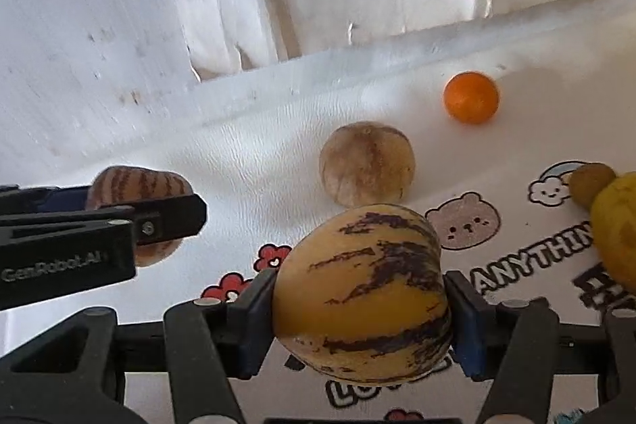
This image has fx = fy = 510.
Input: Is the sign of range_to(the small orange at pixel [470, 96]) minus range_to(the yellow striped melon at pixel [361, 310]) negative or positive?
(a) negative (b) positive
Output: b
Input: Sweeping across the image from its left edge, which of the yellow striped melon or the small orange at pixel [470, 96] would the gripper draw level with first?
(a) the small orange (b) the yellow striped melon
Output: b
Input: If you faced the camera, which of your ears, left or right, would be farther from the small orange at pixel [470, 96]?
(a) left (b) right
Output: b
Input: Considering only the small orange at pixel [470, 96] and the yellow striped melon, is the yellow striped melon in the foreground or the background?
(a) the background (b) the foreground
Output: b
